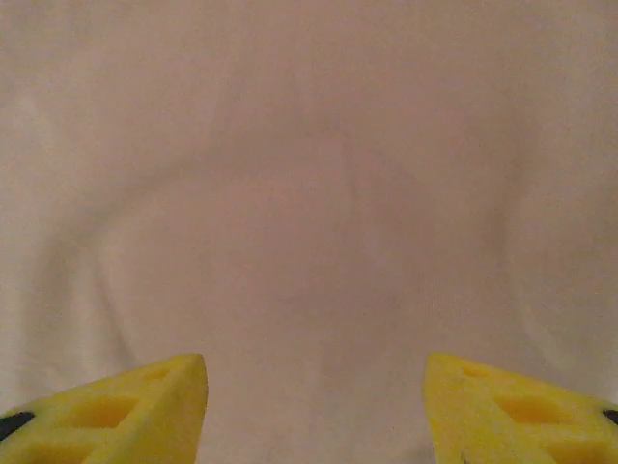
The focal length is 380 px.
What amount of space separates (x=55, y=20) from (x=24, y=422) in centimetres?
18.1

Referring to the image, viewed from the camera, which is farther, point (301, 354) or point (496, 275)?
point (301, 354)

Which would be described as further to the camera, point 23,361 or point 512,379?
point 23,361

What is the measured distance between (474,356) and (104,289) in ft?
0.60

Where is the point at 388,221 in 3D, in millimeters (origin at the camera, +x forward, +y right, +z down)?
(160, 32, -3)

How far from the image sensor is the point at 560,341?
156mm

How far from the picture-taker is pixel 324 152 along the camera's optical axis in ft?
0.52

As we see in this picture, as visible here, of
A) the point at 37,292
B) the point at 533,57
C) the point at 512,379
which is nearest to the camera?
the point at 512,379

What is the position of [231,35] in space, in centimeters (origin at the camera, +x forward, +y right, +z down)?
(15.8, -3.4, -8.1)

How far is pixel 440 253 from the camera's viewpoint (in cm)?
15.8

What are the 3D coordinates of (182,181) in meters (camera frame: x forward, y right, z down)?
(0.175, -0.061, -0.022)

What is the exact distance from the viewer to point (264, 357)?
18.4cm

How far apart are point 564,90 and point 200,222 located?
0.16 metres

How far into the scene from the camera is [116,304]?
195mm

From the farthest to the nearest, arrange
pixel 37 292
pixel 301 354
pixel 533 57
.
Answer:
pixel 37 292 → pixel 301 354 → pixel 533 57

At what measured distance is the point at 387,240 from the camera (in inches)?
6.36

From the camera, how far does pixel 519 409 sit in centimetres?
7.0

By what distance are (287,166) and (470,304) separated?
9.8 centimetres

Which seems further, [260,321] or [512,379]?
[260,321]

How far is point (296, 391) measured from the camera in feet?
0.60

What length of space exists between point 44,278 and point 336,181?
6.54 inches

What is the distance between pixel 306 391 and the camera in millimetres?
183

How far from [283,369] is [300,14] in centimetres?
15.8
